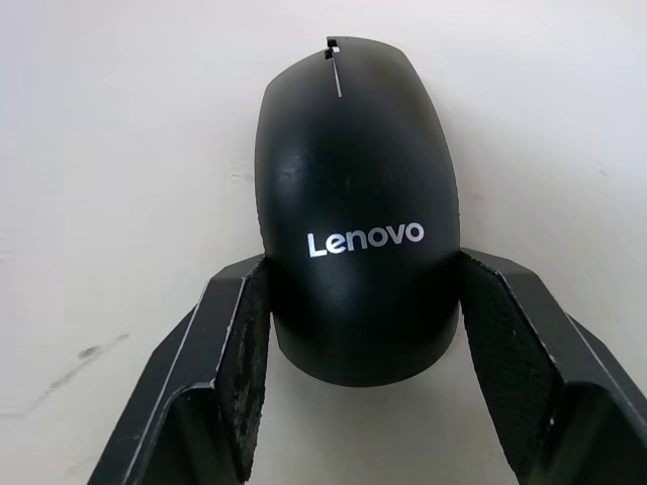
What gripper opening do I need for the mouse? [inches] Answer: 2.0 inches
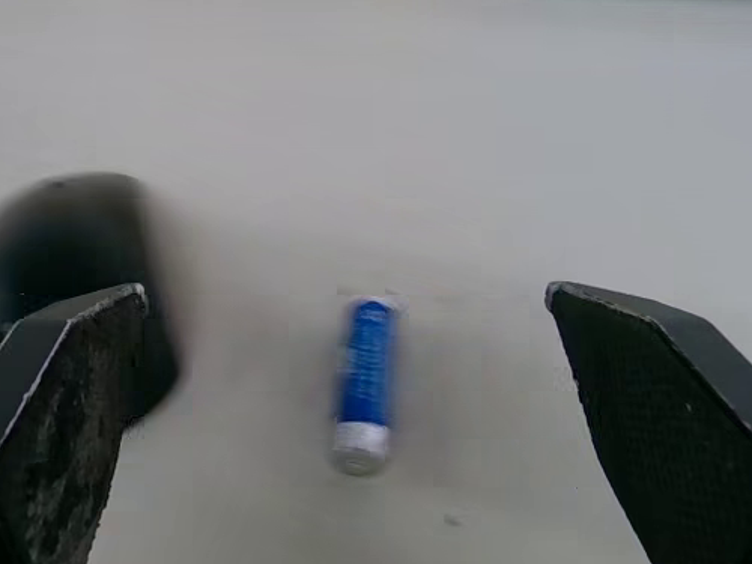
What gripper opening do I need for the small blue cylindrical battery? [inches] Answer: 0.5 inches
